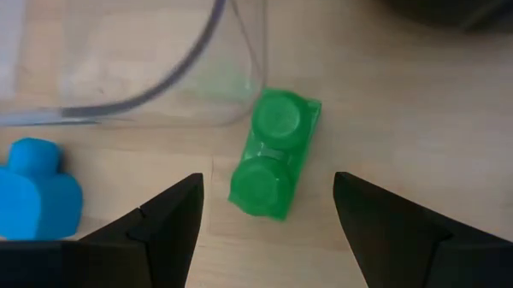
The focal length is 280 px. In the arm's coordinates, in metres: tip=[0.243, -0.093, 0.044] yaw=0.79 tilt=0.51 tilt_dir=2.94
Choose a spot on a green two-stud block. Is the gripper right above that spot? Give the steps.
Green two-stud block: at (274, 152)
Spot straight below the gripper: (274, 179)
Offset right in the image ≈ -0.001 m
Offset up in the image ≈ 0.012 m
Image right, in the arm's axes = (cos(yaw), sin(yaw)) = (cos(0.79), sin(0.79)) = (0.704, 0.710)
Image up, in the arm's axes = (-sin(yaw), cos(yaw)) = (-0.710, 0.704)
Move = offset right × image right + offset up × image up = -0.001 × (0.704, 0.710) + 0.012 × (-0.710, 0.704) = (-0.009, 0.008) m
New position = tip + move = (0.243, -0.093) + (-0.009, 0.008) = (0.234, -0.085) m
Length of the move = √((-0.009)² + 0.008²) = 0.012 m
Lined up (within 0.02 m)? 0.012 < 0.02, so yes
